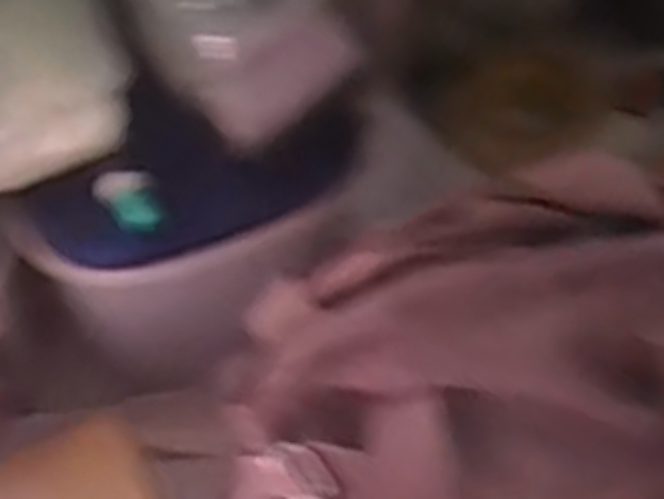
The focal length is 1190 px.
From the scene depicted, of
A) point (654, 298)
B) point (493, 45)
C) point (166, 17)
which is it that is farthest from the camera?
point (493, 45)

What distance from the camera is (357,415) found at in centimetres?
59.3

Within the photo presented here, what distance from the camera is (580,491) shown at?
58.5 cm

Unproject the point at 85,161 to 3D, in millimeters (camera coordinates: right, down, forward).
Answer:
(-144, -51, 699)

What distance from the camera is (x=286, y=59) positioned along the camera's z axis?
2.238 feet

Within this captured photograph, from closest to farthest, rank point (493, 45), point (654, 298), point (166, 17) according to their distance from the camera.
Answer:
point (654, 298) < point (166, 17) < point (493, 45)

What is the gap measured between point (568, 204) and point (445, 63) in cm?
35.0

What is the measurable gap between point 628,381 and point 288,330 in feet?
0.560

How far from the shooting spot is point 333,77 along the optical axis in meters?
0.709

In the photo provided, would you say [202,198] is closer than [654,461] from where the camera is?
No

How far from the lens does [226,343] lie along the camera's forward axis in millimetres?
766

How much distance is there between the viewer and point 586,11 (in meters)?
0.967

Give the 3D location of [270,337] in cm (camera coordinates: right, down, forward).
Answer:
(-3.2, 4.5, 61.5)

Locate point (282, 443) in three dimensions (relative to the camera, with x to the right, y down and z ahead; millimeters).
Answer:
(-25, 98, 599)

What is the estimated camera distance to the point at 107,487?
69.4 cm

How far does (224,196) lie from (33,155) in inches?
4.42

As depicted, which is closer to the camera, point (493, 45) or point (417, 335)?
point (417, 335)

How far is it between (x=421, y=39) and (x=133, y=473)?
0.412 m

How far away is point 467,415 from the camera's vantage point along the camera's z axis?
22.72 inches

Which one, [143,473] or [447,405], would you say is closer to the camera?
[447,405]

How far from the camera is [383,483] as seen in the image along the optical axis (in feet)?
1.946

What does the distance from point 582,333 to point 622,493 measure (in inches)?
3.48

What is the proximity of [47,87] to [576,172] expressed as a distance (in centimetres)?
29.8
